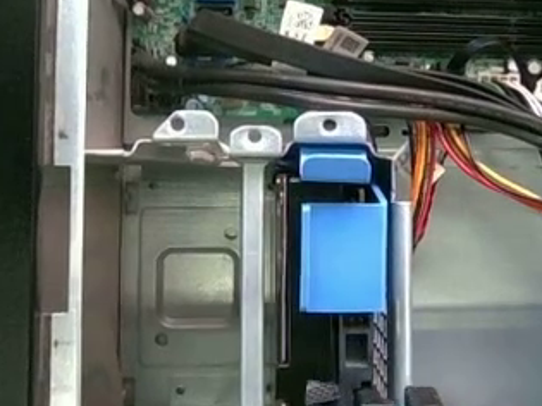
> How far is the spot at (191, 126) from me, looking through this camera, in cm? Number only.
16.1
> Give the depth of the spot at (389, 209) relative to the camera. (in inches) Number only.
6.8
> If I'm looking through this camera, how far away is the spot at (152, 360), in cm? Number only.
31.8
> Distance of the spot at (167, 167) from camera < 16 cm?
No.
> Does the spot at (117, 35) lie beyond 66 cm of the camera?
No.
